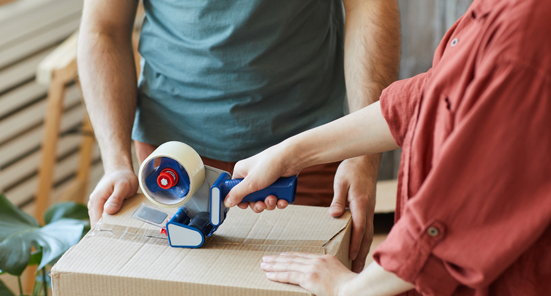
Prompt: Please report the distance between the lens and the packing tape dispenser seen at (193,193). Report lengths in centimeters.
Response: 111.5

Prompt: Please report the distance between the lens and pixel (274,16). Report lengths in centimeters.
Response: 135.9

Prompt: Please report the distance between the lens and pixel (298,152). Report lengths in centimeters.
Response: 111.2

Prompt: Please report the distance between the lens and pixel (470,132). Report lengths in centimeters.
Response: 85.8

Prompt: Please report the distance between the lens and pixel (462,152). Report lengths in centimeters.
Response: 86.6

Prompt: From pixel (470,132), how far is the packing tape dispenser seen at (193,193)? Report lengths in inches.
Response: 17.7

